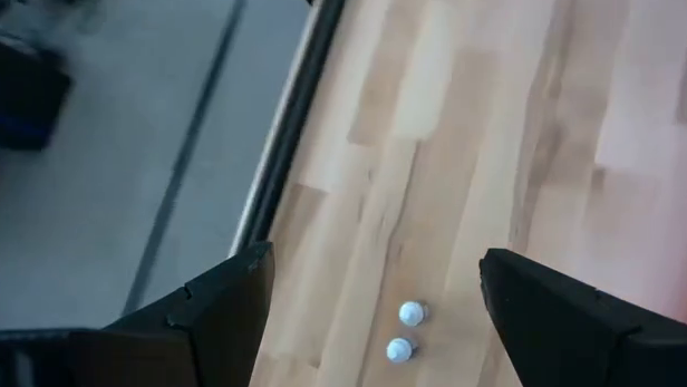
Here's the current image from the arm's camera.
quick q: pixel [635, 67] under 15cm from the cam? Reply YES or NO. NO
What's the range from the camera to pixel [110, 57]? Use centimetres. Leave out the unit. 233
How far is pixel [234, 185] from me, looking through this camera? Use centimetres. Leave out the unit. 159
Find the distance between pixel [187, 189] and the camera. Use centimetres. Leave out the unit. 169
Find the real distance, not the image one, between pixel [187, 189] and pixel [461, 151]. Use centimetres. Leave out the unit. 157
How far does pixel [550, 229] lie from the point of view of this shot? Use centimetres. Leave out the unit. 31
